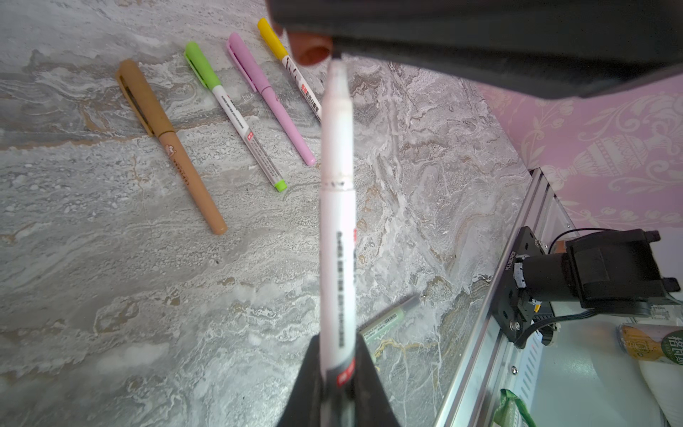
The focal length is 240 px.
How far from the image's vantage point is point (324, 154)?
6.2 cm

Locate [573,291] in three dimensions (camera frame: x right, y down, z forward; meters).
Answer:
(0.303, 0.099, 0.310)

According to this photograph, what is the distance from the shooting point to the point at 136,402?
0.141 m

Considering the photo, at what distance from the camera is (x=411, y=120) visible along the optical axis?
14.00 inches

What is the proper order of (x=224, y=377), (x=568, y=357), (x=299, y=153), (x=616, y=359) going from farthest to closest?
(x=616, y=359) → (x=568, y=357) → (x=299, y=153) → (x=224, y=377)

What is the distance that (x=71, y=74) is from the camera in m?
0.168

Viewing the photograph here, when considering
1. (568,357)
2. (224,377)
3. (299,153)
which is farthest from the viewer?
(568,357)

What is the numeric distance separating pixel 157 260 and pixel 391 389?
0.223 m

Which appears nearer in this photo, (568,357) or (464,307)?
(464,307)

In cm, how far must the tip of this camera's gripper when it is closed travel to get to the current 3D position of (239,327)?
11.4

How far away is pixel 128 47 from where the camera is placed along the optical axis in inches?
7.51

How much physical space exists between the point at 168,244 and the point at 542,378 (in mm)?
495

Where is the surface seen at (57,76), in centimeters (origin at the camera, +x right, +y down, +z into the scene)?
(-19.2, -8.5, 16.3)

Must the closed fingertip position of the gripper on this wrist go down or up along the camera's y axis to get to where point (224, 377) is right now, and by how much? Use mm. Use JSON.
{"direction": "down", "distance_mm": 57}

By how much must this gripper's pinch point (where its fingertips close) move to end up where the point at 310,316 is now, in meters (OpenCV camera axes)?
(-0.023, 0.035, 0.111)

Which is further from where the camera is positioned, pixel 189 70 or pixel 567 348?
pixel 567 348

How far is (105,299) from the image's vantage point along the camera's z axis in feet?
0.479

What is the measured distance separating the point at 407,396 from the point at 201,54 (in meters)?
0.349

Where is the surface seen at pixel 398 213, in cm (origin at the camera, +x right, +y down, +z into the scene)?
(7.2, 0.5, 29.2)

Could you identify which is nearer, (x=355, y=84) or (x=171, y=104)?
(x=171, y=104)

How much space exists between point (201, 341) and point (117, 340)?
4.5 cm

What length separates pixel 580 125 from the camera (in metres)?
0.486

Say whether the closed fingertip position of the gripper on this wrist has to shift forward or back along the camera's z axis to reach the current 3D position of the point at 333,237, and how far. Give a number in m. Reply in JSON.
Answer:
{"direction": "back", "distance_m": 0.032}

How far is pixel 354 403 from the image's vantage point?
0.226ft

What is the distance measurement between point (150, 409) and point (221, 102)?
20.9 centimetres

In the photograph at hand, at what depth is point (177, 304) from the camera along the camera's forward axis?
163 mm

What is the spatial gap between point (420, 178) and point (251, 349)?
271 mm
